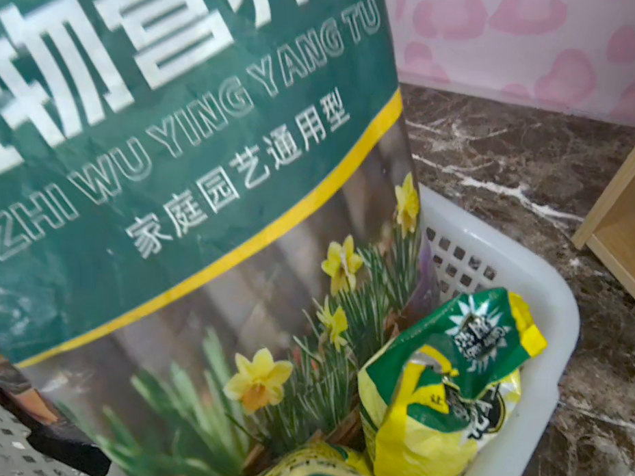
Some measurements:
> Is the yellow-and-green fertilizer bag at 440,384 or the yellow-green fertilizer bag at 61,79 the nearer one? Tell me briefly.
The nearer one is the yellow-green fertilizer bag.
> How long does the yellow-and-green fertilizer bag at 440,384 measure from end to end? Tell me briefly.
I make the yellow-and-green fertilizer bag at 440,384 about 87 mm.
